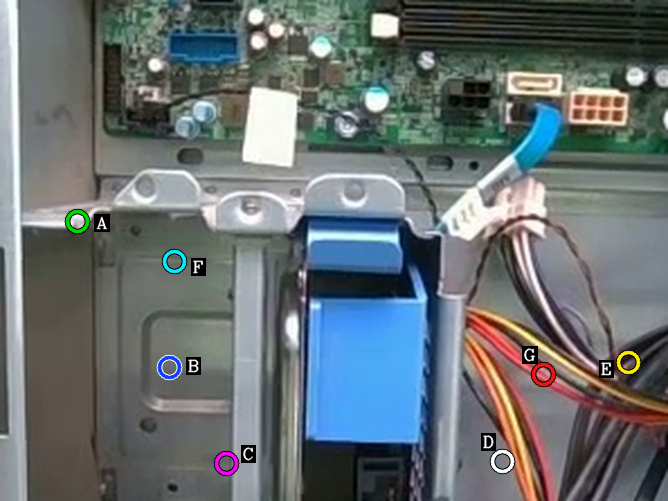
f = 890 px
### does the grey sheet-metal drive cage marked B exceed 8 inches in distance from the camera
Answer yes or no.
yes

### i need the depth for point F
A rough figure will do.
12 inches

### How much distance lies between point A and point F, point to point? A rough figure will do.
6 inches

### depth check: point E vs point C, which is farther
point C

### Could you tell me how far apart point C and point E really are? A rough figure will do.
6 inches

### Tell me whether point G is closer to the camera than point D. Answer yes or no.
yes

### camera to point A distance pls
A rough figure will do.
6 inches

